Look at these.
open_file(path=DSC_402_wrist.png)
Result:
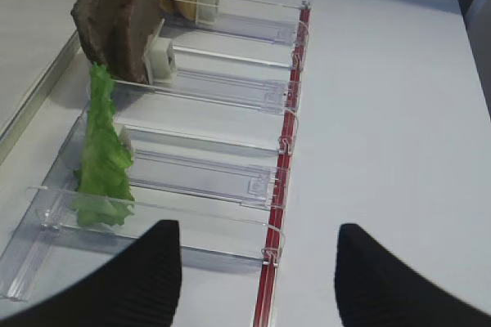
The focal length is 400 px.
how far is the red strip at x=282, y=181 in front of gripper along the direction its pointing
20.8 centimetres

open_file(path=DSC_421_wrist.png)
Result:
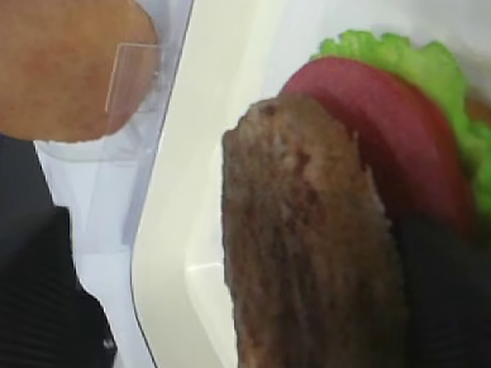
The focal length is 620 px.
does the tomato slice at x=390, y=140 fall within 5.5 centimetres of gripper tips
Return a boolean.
true

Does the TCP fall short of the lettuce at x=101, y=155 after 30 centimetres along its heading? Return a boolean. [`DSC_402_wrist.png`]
false

